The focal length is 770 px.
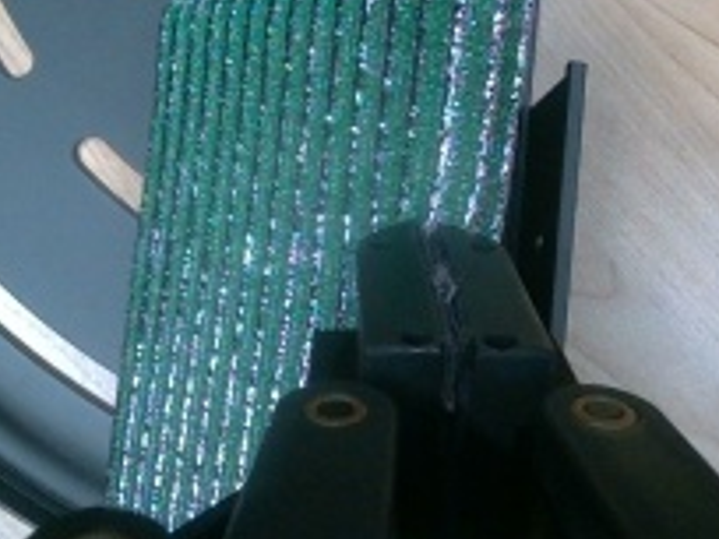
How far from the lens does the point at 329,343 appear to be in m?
0.094

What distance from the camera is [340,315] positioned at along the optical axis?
123mm

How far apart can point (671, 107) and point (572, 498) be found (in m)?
0.141

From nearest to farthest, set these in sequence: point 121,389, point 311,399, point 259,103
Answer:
point 311,399
point 259,103
point 121,389

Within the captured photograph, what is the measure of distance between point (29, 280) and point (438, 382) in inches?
5.00

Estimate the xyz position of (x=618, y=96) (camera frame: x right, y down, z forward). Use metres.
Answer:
(0.061, -0.041, 0.181)

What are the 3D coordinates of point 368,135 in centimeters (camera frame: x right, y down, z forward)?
(0.1, -2.1, 12.1)

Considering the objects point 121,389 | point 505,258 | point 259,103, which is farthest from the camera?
point 121,389

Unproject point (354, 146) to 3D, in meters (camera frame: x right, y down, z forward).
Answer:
(-0.001, -0.020, 0.123)

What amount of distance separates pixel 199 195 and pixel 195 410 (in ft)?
0.139

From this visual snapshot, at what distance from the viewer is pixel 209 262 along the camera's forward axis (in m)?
0.149

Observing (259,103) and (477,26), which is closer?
(477,26)

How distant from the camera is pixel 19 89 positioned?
176mm

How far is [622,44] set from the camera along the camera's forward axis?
0.181 meters

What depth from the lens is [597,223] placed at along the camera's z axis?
0.593ft

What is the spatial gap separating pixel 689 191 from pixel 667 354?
39 mm

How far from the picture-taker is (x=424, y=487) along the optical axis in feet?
0.269

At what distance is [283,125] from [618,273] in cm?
9.1

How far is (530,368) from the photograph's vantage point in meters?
0.079

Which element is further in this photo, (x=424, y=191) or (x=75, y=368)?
(x=75, y=368)

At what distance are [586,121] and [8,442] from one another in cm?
15.3

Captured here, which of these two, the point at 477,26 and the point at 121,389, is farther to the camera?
the point at 121,389

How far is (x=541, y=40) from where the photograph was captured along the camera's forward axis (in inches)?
7.11
